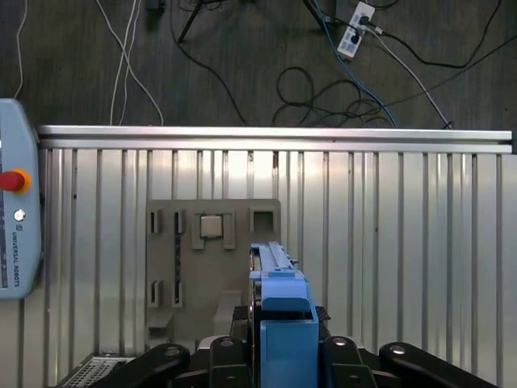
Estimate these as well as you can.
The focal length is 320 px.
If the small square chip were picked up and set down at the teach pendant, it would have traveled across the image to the left.
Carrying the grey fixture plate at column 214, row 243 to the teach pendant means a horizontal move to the left in the frame.
